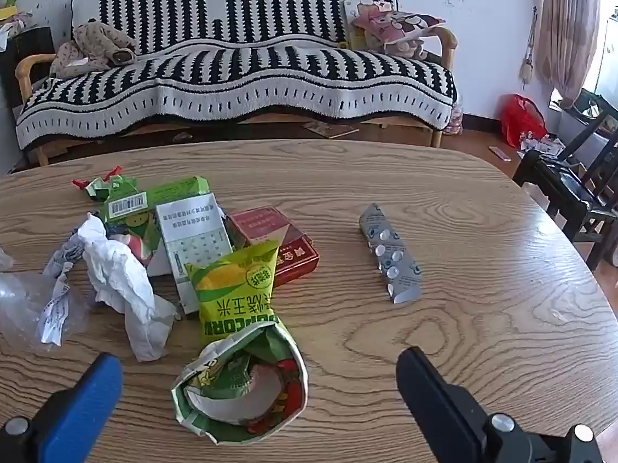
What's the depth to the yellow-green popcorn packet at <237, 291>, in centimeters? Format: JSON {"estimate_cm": 24.3}
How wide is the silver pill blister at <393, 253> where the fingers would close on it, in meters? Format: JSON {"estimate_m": 0.033}
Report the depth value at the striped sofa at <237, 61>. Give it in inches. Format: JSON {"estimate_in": 38.2}
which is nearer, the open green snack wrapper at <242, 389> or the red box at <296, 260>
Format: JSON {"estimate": "open green snack wrapper"}
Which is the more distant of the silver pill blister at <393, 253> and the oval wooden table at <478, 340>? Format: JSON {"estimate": "silver pill blister"}
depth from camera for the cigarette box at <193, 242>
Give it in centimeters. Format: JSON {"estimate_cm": 29.1}
